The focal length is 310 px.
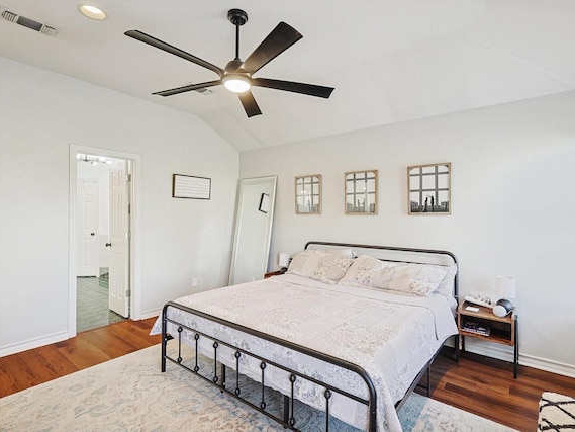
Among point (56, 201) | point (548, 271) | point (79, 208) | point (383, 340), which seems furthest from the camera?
point (79, 208)

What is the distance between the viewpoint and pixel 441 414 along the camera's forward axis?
2213mm

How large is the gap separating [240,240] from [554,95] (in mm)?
4439

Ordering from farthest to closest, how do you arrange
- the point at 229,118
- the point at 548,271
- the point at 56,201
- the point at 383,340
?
the point at 229,118 > the point at 56,201 > the point at 548,271 > the point at 383,340

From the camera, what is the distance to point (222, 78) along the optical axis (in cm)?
233

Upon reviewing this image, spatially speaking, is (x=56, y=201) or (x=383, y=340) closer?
(x=383, y=340)

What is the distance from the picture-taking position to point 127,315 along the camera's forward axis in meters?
4.40

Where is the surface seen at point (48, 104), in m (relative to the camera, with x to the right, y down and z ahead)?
(-2.63, -1.23, 3.55)

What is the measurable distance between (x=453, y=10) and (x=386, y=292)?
2454 mm

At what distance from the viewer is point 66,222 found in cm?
368

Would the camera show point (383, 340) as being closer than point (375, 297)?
Yes

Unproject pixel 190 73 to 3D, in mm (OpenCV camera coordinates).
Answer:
(-1056, -1561, 3452)

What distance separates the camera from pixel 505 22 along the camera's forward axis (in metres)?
2.24

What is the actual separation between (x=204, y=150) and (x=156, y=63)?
1912 mm

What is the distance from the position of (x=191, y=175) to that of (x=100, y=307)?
2.47 metres

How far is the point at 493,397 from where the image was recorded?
2.43 m

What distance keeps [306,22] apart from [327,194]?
2346mm

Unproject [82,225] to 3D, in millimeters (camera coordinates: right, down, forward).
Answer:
(-4489, 199, 7032)

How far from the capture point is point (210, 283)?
17.1 ft

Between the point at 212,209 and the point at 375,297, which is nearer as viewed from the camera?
the point at 375,297

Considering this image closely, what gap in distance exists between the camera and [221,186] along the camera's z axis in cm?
535

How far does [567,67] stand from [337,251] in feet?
9.36

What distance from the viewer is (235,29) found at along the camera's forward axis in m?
2.53
